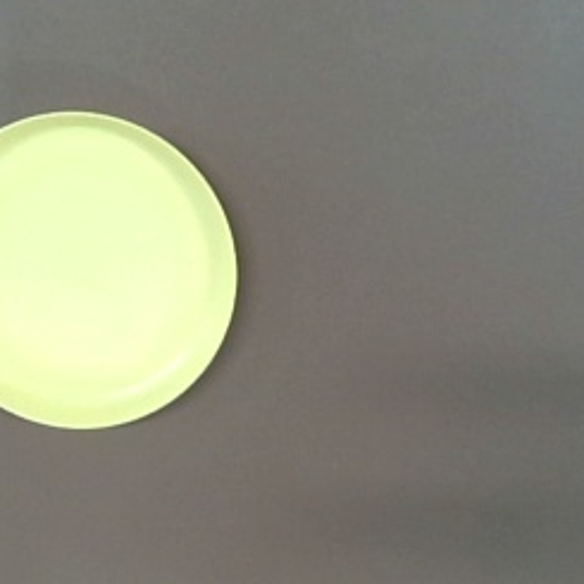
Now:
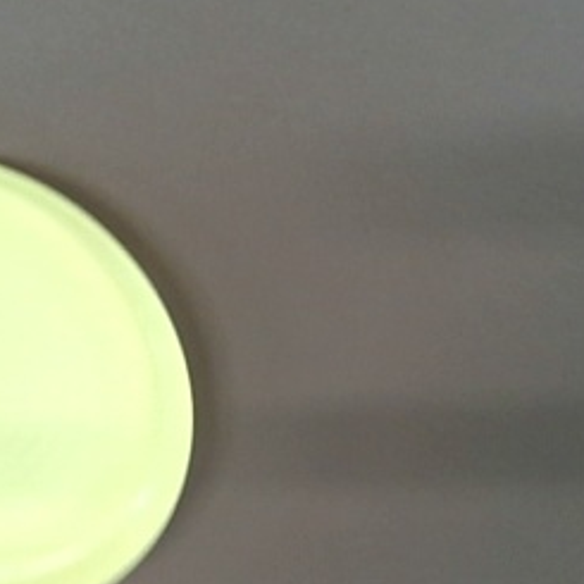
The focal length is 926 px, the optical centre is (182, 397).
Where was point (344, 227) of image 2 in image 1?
[331, 186]
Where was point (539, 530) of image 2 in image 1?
[438, 392]
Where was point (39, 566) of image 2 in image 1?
[122, 393]
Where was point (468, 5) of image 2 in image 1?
[408, 67]
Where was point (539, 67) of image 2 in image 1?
[445, 105]
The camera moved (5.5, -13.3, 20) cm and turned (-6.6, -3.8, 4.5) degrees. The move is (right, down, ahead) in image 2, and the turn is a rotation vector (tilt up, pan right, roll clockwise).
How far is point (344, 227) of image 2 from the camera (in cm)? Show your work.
In image 1: (331, 186)
Lens distortion: small
Without the rotation = (331, 186) rotated by (6.6, 3.8, -4.5) degrees = (379, 53)
Disparity in y = 53 - 227 = -174 px
Pixels from centre = 53 - 397 = -344 px
Depth = (focal length * move down - pixels from centre * move ahead) / disparity = (926 * (-13.3) - (-344) * 20) / (-174) = (-12315.8 - (-6880)) / (-174) = -5435.8 / (-174) = 31.2 cm
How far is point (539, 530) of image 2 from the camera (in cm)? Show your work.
In image 1: (438, 392)
Lens distortion: small
Without the rotation = (438, 392) rotated by (6.6, 3.8, -4.5) degrees = (503, 260)
Disparity in y = 260 - 530 = -270 px
Pixels from centre = 260 - 397 = -137 px
Depth = (focal length * move down - pixels from centre * move ahead) / disparity = (926 * (-13.3) - (-137) * 20) / (-270) = (-12315.8 - (-2740)) / (-270) = -9575.8 / (-270) = 35.5 cm
